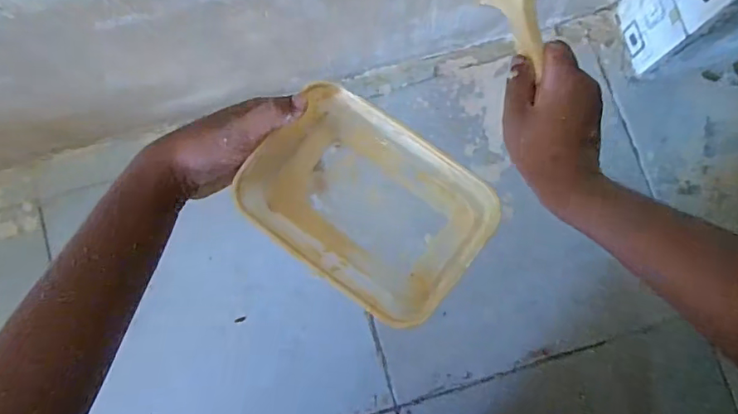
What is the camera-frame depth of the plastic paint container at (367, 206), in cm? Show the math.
Edge pixels: (270, 133), (461, 277)
Real span across the view ~ 18.1 cm
Apparent span = sqrt((461 - 270)**2 + (277 - 133)**2) = 239 px
Focal length ~ 510 px
Depth = focal length * real span / apparent span = 510 * 18.1 / 239 = 38.6 cm
